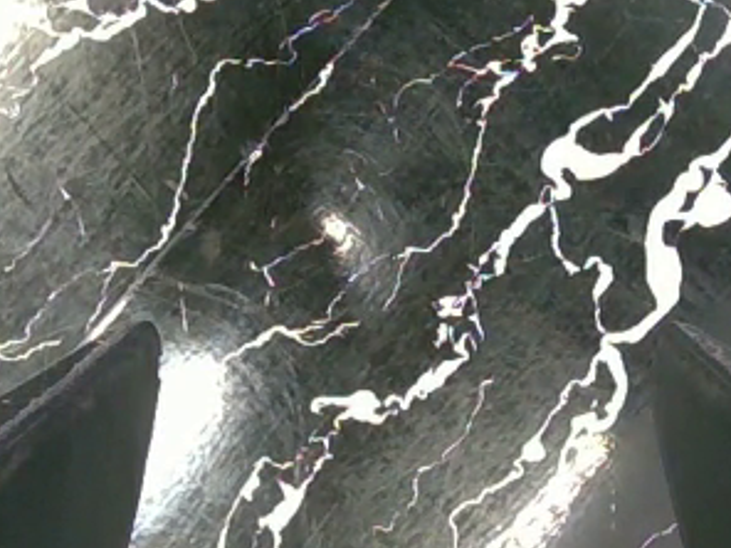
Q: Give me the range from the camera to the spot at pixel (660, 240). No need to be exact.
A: ~12 in
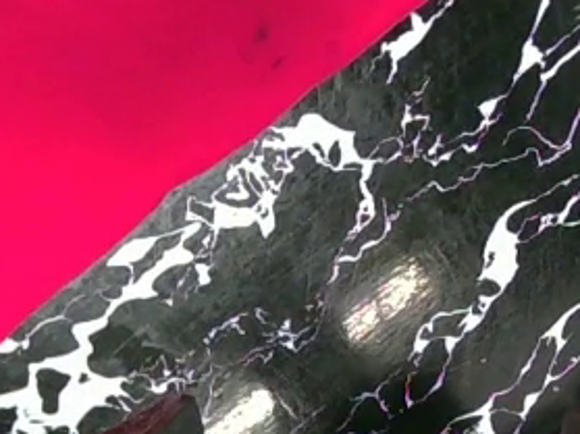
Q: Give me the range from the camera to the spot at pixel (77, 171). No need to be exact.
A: ~9 in
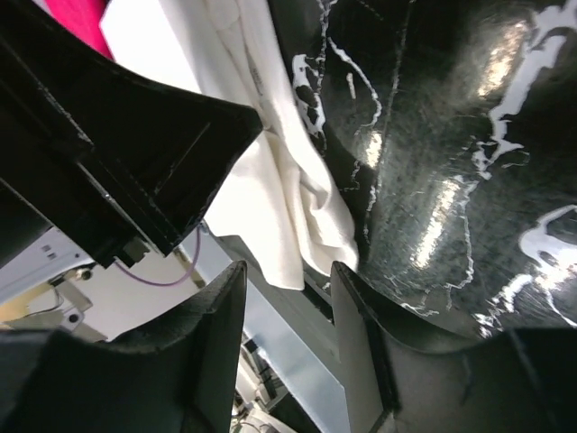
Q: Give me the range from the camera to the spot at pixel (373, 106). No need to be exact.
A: ~6 in
